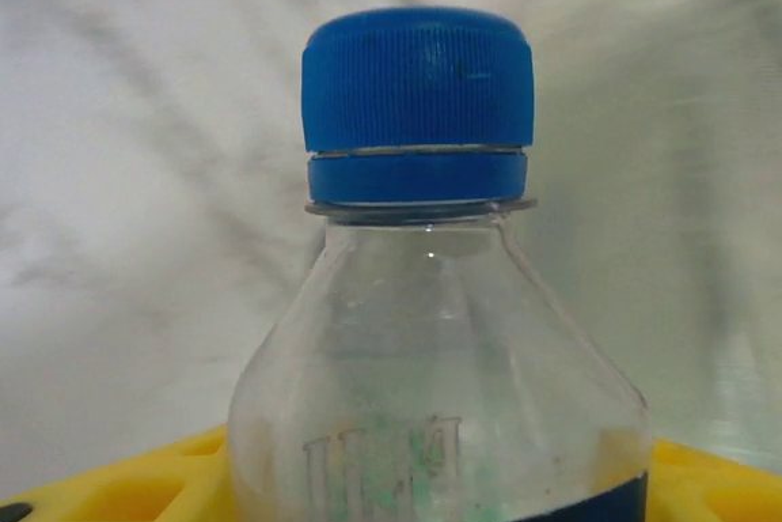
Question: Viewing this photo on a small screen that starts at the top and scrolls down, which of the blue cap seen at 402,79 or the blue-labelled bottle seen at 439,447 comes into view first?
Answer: The blue cap.

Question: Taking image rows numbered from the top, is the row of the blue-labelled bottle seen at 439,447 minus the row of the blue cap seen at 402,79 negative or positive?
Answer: Positive.

